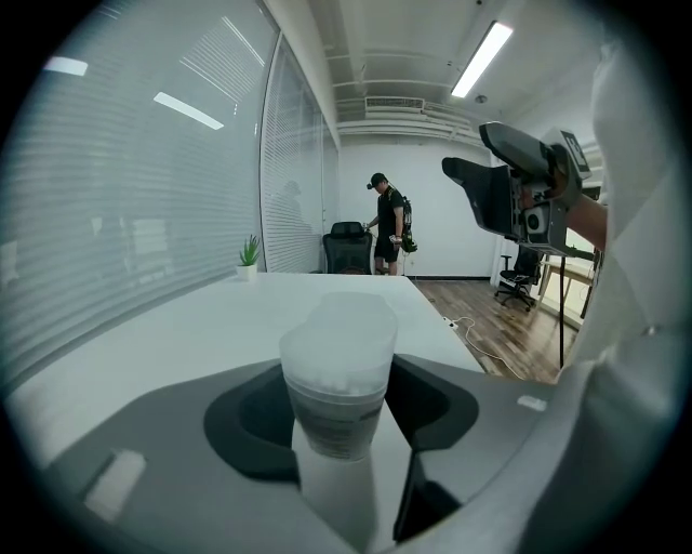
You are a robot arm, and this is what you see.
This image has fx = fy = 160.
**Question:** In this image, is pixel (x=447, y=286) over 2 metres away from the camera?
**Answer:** Yep.

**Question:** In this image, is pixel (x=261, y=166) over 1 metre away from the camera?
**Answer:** Nope.

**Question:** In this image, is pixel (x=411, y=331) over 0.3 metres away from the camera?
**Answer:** Nope.

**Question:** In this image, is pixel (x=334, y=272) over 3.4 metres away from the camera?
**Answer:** Nope.

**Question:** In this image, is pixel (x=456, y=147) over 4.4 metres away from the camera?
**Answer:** Nope.

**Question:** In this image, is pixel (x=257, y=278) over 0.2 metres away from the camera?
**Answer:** Yep.

